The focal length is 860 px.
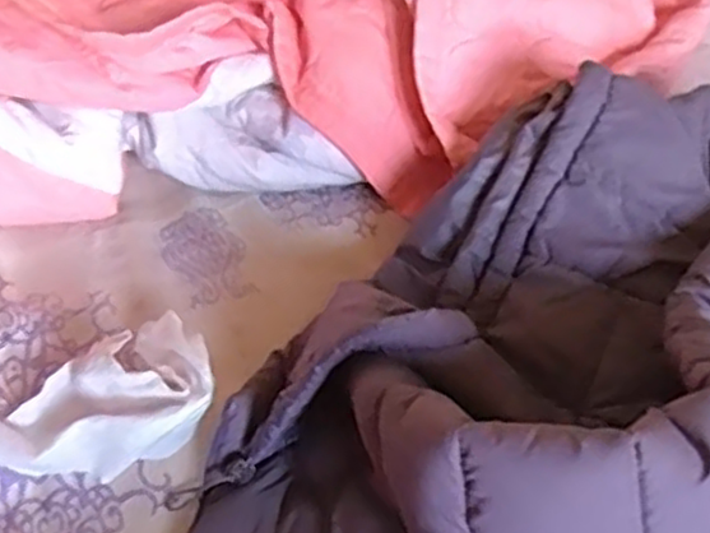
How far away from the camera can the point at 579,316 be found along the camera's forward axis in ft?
1.80

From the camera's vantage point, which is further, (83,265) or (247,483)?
(83,265)

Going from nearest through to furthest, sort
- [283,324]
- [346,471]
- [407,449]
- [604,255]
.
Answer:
[407,449] → [346,471] → [604,255] → [283,324]

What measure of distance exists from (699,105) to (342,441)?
34.3 cm

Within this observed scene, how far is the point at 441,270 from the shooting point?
596 millimetres

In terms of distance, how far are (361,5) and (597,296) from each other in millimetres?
302

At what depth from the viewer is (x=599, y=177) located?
579mm

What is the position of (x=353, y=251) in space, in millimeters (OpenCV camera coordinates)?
(-2, -11, 669)

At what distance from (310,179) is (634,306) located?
0.28 m

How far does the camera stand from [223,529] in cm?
50.4

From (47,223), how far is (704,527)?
51.6 cm

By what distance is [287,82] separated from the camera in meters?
0.69

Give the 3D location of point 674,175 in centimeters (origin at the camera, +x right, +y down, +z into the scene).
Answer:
(20.6, -5.8, 57.4)

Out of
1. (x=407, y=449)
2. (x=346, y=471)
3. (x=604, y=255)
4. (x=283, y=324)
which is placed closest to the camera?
(x=407, y=449)

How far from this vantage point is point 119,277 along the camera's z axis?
66.4cm

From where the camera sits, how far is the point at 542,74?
687mm

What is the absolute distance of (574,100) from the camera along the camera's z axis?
59.5 cm

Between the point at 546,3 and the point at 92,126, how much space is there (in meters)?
0.36

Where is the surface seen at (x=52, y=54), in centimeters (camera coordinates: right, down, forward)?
(-21.5, -15.0, 61.2)

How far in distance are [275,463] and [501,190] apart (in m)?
0.24

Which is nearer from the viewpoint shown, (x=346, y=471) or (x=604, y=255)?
(x=346, y=471)

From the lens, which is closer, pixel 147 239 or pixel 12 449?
pixel 12 449

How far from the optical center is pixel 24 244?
0.67m
